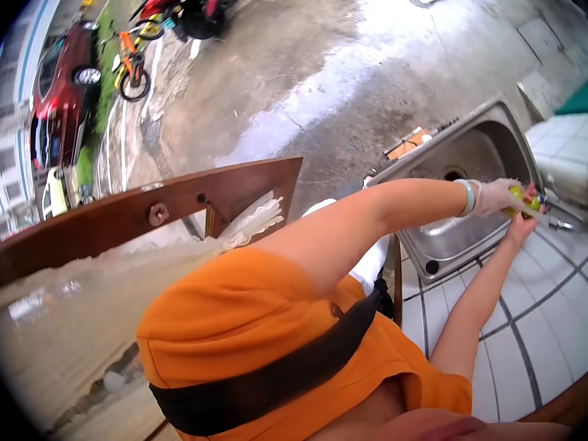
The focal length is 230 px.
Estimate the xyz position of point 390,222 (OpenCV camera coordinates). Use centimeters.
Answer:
(10.8, 0.3, 23.8)

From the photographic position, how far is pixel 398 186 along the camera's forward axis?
0.823 feet

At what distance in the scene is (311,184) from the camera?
55.83 inches

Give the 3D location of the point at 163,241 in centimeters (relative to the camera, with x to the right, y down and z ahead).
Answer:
(-30.7, 5.0, 46.6)

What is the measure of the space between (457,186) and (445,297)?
347 millimetres

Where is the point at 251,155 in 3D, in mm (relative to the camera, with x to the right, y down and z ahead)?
(-301, -450, 1505)

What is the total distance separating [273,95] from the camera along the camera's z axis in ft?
4.33

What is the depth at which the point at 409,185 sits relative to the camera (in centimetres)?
25.3

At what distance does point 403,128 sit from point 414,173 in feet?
2.12

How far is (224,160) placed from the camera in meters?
1.64

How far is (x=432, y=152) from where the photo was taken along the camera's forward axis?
59.3 cm

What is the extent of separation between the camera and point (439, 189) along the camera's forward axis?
10.04 inches

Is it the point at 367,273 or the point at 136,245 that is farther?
the point at 367,273

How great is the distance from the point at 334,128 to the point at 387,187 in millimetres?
1102

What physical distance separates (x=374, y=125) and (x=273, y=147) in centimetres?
66.4

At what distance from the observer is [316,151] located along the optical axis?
131.6 cm

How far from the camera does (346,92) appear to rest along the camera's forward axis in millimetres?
1124

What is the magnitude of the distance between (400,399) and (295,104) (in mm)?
1446

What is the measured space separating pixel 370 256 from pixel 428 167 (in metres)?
0.35
